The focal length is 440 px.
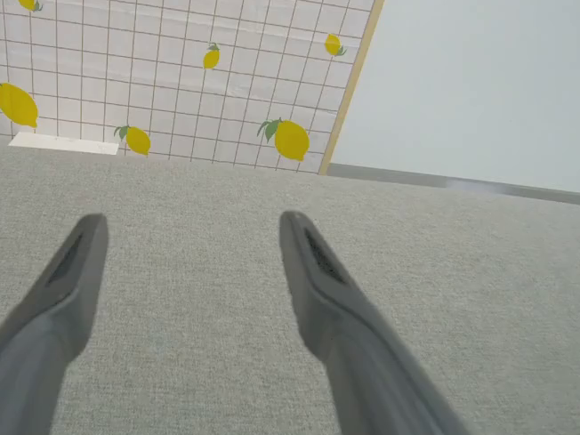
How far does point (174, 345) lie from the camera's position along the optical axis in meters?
0.227

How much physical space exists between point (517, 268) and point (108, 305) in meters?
0.327

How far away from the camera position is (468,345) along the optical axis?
0.982 ft

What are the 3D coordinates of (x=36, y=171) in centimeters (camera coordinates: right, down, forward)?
(-21.6, -4.0, 33.4)

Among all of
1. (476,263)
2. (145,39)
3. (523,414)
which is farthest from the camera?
(145,39)

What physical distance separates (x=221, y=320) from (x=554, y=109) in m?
1.288

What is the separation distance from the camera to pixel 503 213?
51.1cm

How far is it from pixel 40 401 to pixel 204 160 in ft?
2.932

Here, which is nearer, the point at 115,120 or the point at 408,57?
the point at 115,120

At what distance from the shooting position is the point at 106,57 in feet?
2.549

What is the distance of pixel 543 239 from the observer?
0.475 metres

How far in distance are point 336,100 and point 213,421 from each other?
82.9cm

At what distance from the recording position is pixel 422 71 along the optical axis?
1122 millimetres

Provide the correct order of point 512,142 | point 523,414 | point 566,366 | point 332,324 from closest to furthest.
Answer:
point 332,324 < point 523,414 < point 566,366 < point 512,142

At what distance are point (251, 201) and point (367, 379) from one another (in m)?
0.314

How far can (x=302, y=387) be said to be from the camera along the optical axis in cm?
23.2

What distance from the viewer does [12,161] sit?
33.8cm

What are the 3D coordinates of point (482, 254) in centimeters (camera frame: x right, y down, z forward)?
(15.4, 3.0, 40.7)

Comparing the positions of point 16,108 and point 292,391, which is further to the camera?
point 16,108

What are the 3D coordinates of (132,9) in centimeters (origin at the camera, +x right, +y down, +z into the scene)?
(-28.4, -39.0, 74.4)

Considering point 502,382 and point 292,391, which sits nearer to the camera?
point 292,391

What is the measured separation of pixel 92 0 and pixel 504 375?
80.6 centimetres

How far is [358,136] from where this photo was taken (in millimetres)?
1185
